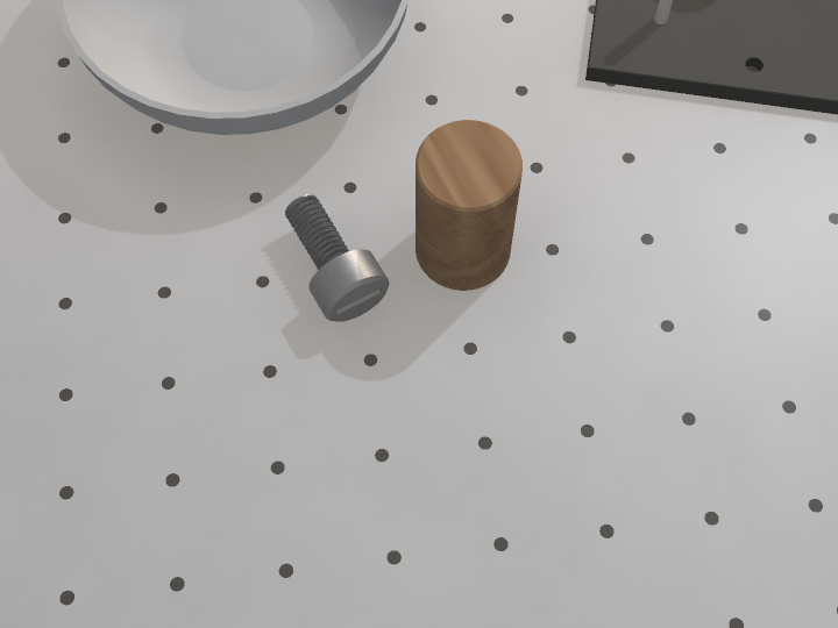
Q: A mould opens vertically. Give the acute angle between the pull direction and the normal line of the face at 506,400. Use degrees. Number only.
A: 0
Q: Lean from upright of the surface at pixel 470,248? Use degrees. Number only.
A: 0
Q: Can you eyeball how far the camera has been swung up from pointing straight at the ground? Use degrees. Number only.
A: 25
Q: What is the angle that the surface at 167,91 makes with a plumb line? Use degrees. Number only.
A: 57
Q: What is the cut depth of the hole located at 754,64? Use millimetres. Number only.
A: 7
